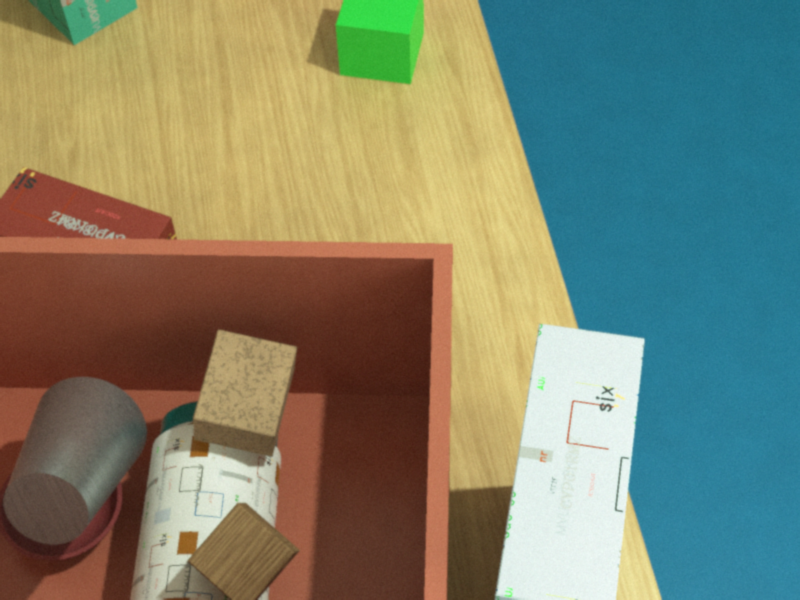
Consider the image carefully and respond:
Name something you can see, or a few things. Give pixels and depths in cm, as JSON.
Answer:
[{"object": "cube", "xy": [380, 38], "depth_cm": 112.4}, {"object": "box", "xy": [244, 393], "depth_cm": 86.7}]

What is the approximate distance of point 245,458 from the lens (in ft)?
2.914

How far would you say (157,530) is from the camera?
33.97 inches

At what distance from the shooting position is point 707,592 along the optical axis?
5.493ft

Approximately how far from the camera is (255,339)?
0.885m

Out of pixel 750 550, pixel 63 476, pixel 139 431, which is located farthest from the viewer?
pixel 750 550

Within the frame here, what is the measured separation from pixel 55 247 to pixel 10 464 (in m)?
0.188

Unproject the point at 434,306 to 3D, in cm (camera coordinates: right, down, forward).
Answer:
(2.0, 0.4, 83.9)

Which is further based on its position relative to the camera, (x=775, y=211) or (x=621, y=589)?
(x=775, y=211)

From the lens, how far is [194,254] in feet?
2.834

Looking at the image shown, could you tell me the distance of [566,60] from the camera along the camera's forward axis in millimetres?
2147

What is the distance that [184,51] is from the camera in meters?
1.190

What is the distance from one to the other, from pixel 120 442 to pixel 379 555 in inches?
7.26

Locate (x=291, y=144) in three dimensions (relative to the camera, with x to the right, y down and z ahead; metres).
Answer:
(-0.086, -0.124, 1.131)

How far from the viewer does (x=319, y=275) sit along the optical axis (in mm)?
877

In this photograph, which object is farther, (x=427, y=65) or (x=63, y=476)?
(x=427, y=65)

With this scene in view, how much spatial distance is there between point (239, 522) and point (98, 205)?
0.989 ft

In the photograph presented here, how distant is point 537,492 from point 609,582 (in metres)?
0.060
